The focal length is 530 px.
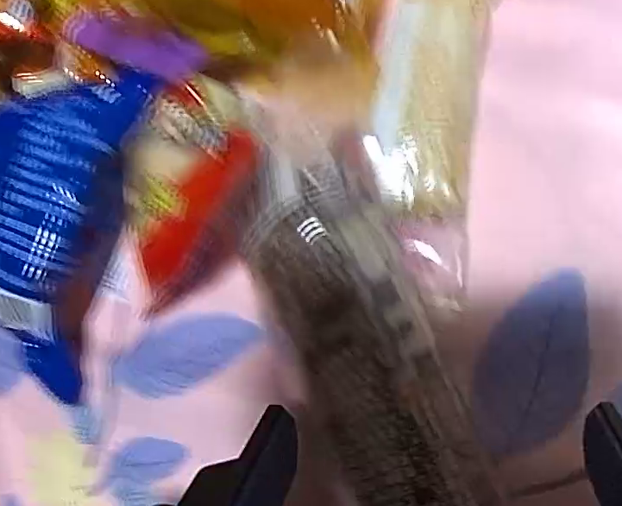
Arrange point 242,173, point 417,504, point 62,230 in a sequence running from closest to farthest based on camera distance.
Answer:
point 417,504
point 242,173
point 62,230

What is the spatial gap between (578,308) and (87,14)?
20.2cm

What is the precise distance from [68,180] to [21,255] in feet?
0.087

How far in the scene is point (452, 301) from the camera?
14.3cm

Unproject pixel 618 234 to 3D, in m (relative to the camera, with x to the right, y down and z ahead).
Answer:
(0.089, -0.006, 0.137)

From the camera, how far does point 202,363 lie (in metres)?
0.153

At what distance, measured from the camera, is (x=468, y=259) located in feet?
0.478

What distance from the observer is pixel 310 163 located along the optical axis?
0.395ft

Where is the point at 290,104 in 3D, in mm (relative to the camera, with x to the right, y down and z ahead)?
(-7, -39, 136)

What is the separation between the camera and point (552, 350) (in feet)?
0.430

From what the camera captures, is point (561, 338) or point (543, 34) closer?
point (561, 338)

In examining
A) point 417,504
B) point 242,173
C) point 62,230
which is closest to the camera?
point 417,504

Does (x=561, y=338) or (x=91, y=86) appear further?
(x=91, y=86)

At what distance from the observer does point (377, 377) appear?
0.337 feet

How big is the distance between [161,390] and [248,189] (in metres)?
0.070

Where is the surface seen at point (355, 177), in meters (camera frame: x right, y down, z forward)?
(0.010, -0.018, 0.124)

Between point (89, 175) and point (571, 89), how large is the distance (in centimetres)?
15.5

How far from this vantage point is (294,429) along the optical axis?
111 mm

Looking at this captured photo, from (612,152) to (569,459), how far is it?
9.6cm

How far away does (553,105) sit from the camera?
155 millimetres

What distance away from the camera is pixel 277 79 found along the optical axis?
0.144 m

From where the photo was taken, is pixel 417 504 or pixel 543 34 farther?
pixel 543 34

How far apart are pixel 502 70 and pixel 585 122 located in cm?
3.3
